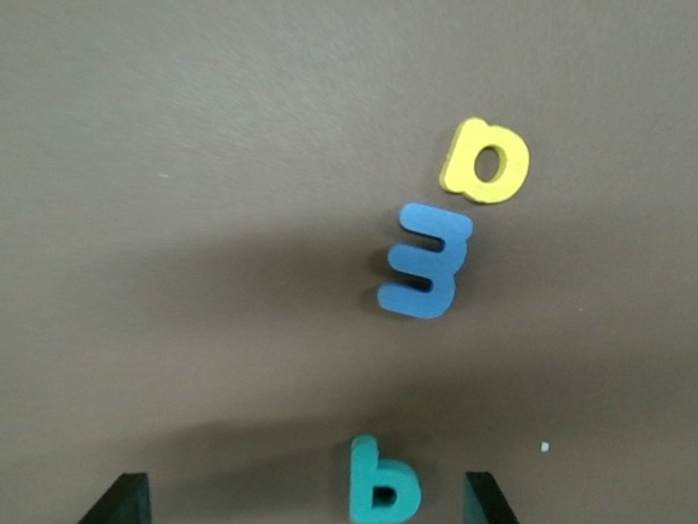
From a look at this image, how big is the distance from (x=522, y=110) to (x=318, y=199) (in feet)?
0.24

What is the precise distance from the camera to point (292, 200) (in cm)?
18.3

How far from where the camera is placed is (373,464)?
19.0 cm

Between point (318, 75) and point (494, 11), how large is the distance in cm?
6.0

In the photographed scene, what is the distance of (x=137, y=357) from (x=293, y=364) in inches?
2.14

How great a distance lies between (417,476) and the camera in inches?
7.83

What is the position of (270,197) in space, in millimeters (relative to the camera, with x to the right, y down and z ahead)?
(-26, -21, 183)

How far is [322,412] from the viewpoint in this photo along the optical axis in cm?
19.3

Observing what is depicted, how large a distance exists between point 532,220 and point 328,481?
118 millimetres

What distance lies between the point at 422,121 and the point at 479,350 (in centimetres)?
8.1

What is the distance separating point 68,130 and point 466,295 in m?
0.14

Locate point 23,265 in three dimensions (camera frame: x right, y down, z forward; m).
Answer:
(-0.110, 0.001, 0.182)

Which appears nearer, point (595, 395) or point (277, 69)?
point (277, 69)

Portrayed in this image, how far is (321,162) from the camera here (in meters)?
0.18

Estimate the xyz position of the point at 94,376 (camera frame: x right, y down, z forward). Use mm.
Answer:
(-89, 40, 188)

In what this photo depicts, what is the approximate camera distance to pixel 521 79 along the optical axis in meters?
0.18

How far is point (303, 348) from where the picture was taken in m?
0.19

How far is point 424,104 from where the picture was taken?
0.18 meters

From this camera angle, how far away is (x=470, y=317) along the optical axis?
0.628ft
